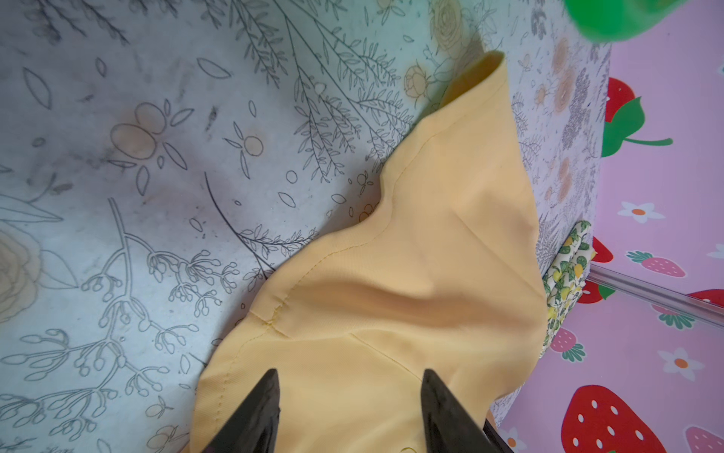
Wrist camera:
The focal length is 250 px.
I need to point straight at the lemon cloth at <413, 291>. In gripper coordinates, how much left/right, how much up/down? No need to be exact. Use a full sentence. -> The alignment correction needed for the lemon cloth at <413, 291> in the tool frame is 5 cm to the right and 3 cm down.
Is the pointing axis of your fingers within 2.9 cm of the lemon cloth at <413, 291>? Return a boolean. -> false
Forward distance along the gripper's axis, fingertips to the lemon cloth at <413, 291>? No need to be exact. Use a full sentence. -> Along the tool axis, the lemon cloth at <413, 291> sits beyond the tool tip by 9 cm.
